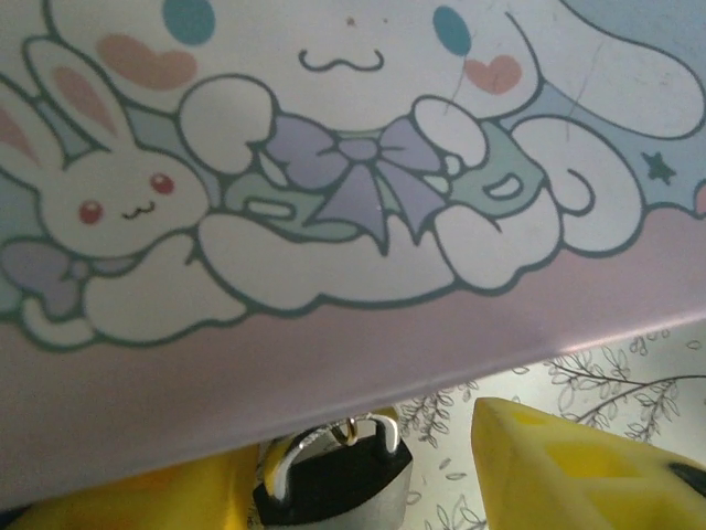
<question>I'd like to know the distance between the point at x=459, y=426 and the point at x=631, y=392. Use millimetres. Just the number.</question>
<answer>66</answer>
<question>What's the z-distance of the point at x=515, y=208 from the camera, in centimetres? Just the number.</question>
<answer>5.4</answer>
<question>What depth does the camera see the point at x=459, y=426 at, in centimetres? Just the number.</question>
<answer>12.1</answer>
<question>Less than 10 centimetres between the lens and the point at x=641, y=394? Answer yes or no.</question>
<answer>no</answer>
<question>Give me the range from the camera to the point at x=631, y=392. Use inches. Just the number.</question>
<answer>5.6</answer>
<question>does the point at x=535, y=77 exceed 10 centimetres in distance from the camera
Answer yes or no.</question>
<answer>no</answer>
